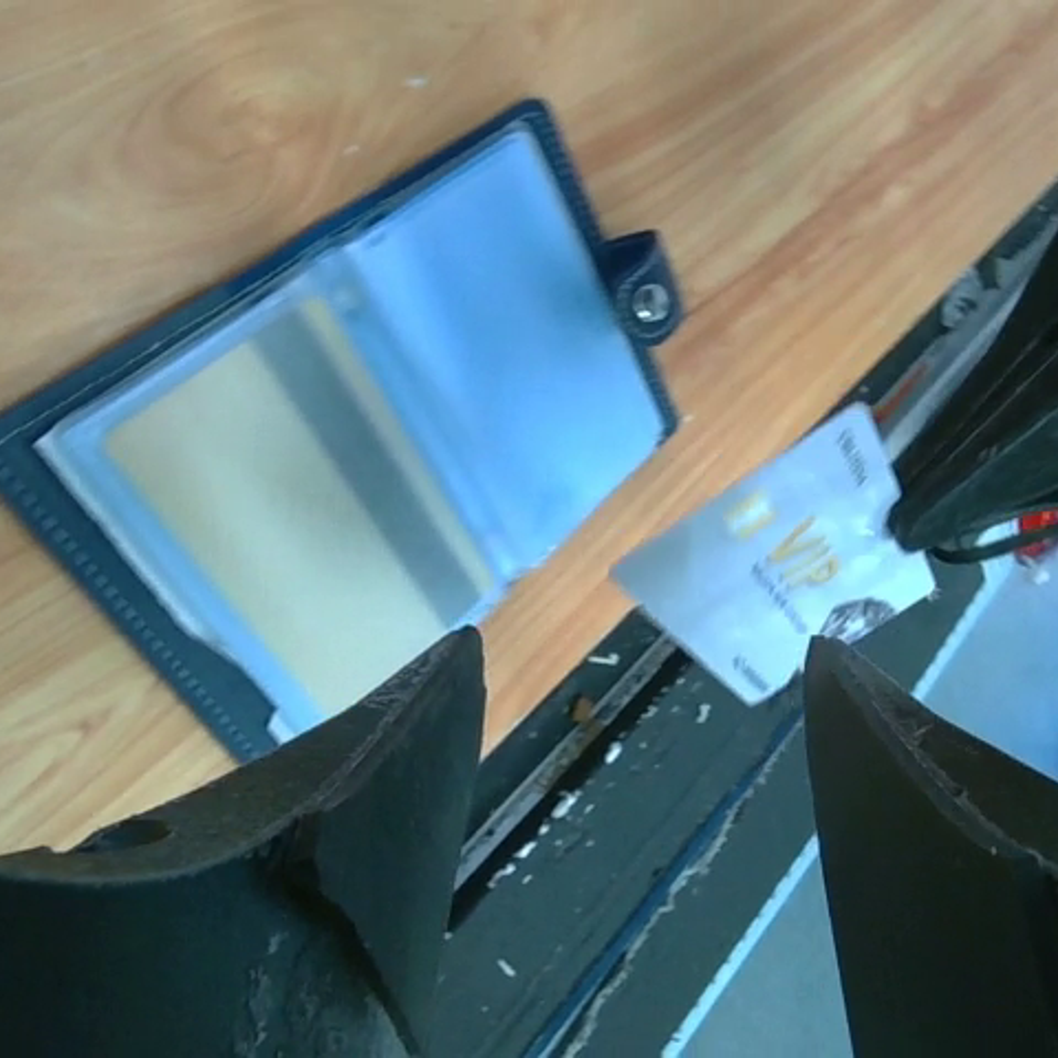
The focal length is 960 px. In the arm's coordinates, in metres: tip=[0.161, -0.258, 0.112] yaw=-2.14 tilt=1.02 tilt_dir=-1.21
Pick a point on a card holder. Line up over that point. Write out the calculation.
Card holder: at (327, 457)
Where the gripper would land: (345, 569)
Error right in the picture ≈ -0.004 m
Error up in the picture ≈ 0.026 m
Picture right, in the arm's axes = (cos(yaw), sin(yaw)) = (cos(-2.14), sin(-2.14)) = (-0.539, -0.842)
Picture up, in the arm's axes = (-sin(yaw), cos(yaw)) = (0.842, -0.539)
Move = error right × picture right + error up × picture up = -0.004 × (-0.539, -0.842) + 0.026 × (0.842, -0.539) = (0.024, -0.011) m
Target = tip + move = (0.161, -0.258) + (0.024, -0.011) = (0.185, -0.269) m
Length of the move = √(0.024² + (-0.011)²) = 0.026 m
Lined up to begin with (within 0.02 m)? 0.026 ≥ 0.02, so no
